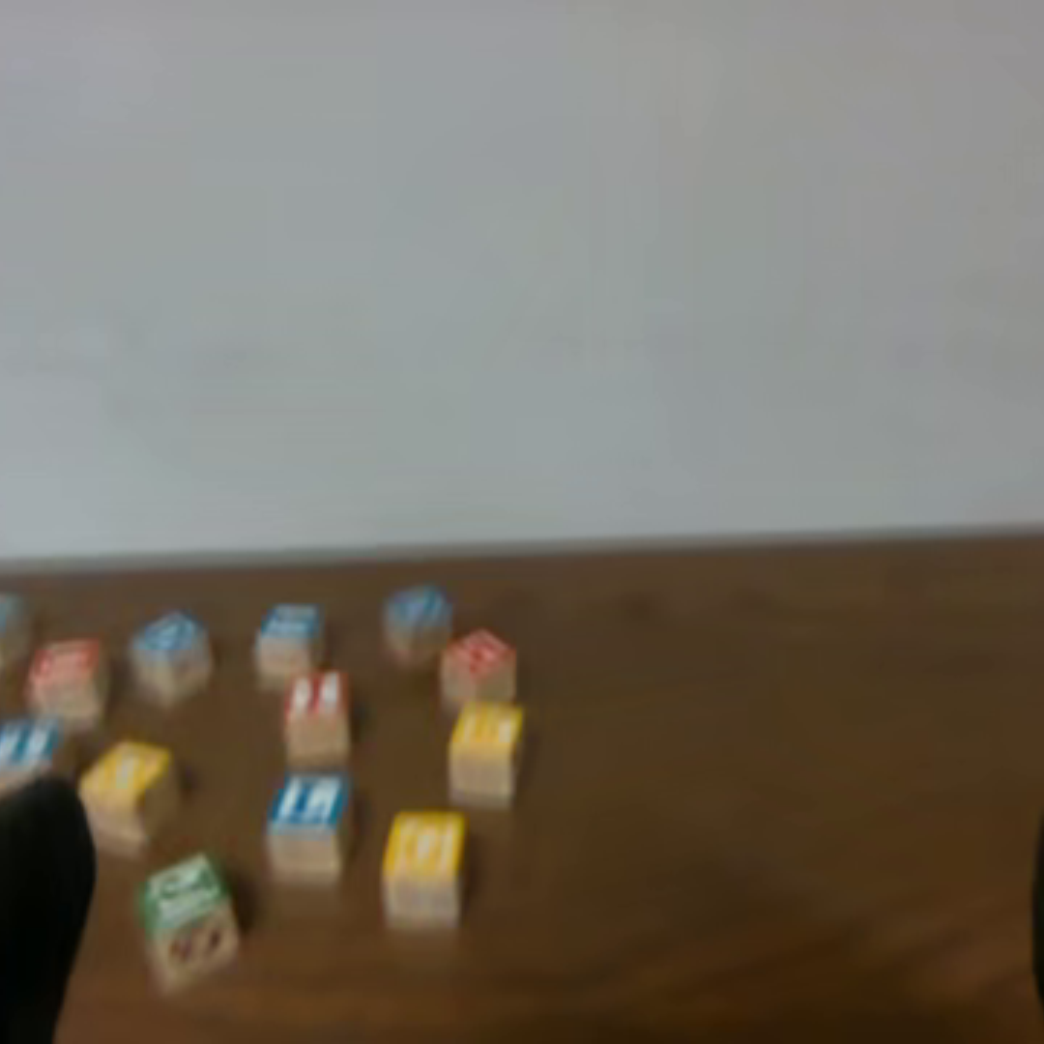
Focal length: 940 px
[request] Is it wrong to say the yellow block at 430,830 isn't to the right of the wooden cube at 187,903?
[reply] Yes
[request] From the camera's view, to catch the yellow block at 430,830 before it topples sideways into the wooden cube at 187,903, put the support on its left or right side?
[reply] Left
